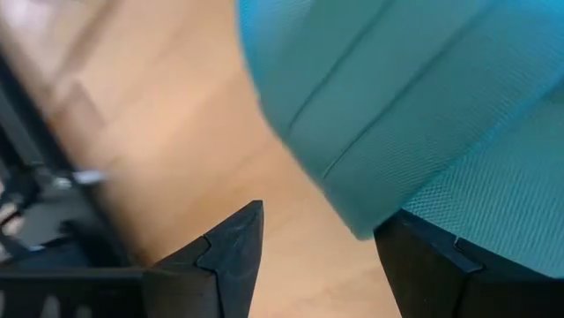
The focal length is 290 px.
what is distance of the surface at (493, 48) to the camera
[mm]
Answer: 84
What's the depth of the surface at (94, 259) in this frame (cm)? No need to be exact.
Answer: 21
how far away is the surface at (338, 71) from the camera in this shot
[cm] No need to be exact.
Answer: 11
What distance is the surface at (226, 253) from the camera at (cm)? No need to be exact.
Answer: 6
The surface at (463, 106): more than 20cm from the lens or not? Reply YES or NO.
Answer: NO
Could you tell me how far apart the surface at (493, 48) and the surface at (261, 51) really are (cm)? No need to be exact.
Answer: 9
